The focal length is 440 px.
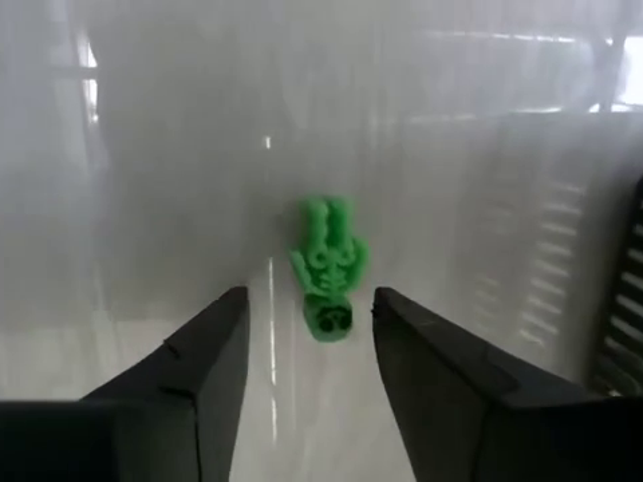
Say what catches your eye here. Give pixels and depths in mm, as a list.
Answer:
- green skeleton-shaped trinket (326, 279): 101 mm

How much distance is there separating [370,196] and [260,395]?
0.06m

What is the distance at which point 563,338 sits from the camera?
0.14 meters

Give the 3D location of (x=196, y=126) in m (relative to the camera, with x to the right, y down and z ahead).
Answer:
(-0.028, -0.025, 0.094)

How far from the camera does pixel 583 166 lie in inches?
5.05

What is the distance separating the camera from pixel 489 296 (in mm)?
132

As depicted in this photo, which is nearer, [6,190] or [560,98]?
[6,190]

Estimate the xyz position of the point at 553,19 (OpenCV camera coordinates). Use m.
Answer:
(0.057, -0.055, 0.112)

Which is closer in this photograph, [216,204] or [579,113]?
[216,204]

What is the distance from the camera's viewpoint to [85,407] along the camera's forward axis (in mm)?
34

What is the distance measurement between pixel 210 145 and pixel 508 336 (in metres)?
0.10

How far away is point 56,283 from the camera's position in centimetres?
9.4

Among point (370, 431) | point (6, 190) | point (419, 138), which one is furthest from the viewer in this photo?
point (370, 431)

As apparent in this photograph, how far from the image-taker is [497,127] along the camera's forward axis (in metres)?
0.12

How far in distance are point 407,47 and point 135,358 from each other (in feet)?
0.33

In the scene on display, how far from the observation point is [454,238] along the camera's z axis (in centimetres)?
12.3

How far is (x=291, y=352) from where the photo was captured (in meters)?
0.12

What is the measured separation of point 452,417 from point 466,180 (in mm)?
66
